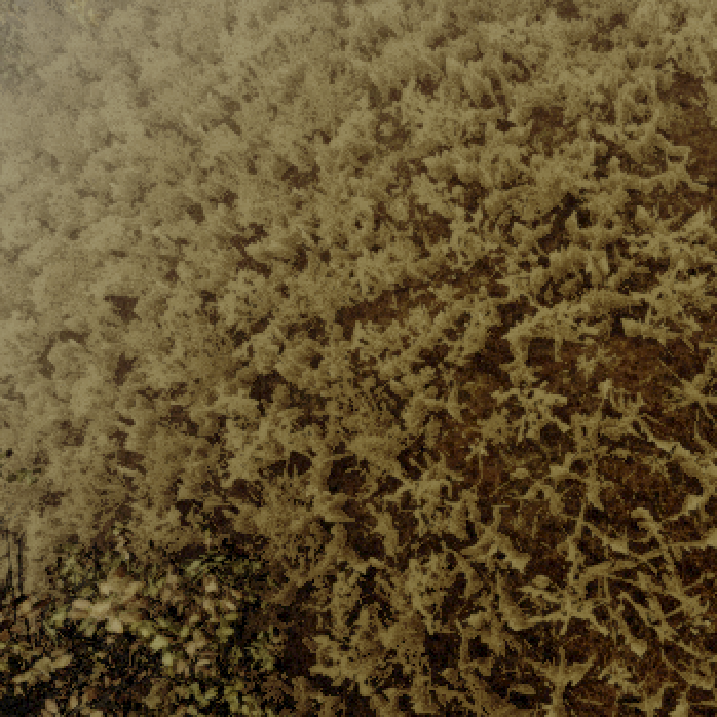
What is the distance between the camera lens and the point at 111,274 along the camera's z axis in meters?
7.51

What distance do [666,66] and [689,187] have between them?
1.11 m

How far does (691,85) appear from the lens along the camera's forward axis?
5.55 metres

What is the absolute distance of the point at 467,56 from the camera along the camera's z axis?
260 inches

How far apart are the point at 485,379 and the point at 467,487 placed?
2.97 feet

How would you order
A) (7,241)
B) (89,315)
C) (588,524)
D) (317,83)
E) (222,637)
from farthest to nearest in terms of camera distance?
(7,241), (89,315), (317,83), (588,524), (222,637)

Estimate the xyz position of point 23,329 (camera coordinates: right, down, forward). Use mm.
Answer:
(-3955, -393, 7881)

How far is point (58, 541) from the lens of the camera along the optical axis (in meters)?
7.23

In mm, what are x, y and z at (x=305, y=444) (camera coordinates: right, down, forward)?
(-485, 735, 6275)

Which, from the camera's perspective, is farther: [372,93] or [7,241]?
[7,241]

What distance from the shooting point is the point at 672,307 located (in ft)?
16.3

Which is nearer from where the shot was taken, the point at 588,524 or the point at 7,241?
the point at 588,524

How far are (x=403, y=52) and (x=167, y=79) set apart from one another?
3.37 metres

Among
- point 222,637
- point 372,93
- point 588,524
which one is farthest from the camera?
point 372,93

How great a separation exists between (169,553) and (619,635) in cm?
402

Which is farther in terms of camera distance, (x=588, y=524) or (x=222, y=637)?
(x=588, y=524)

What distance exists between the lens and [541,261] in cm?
580

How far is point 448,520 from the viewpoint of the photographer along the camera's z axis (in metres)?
5.68

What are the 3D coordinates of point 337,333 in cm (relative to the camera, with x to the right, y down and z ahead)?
(-19, -28, 633)

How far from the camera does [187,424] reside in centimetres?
701

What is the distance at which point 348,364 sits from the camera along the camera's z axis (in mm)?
6334

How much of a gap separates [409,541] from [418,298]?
2.10 meters

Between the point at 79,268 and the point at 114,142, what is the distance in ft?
5.41
